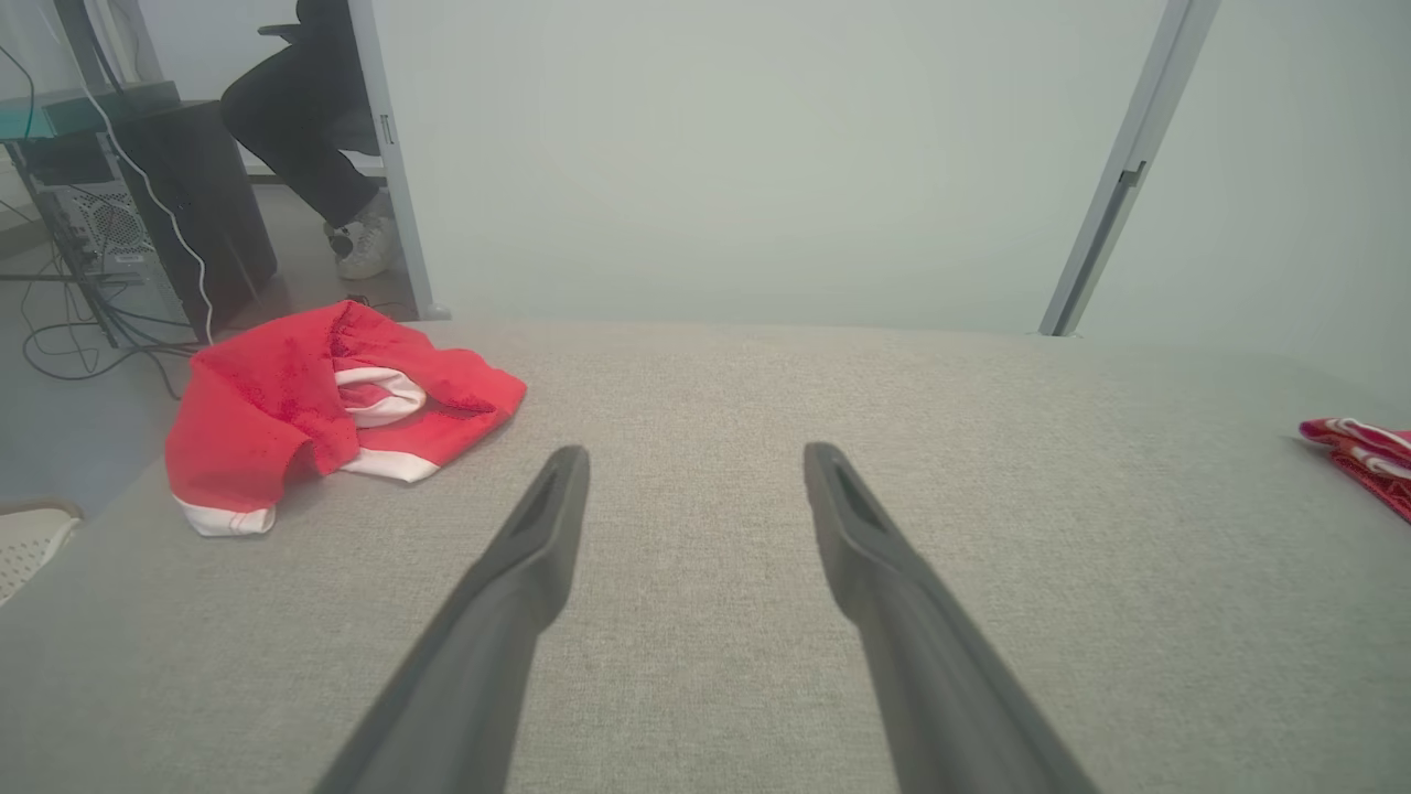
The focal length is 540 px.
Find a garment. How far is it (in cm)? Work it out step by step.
Position in the image: (325, 395)
Edges: (306, 312), (359, 471)
Size in the image = sqrt((359 - 306)**2 + (471 - 312)**2) = 168 px
Physical size ~ 10.4 cm
Distance = focal length * physical size / size in the image = 540 * 10.4 / 168 = 33.4 cm
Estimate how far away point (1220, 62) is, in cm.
66.0
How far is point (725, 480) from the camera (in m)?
0.323
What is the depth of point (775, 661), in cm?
23.8
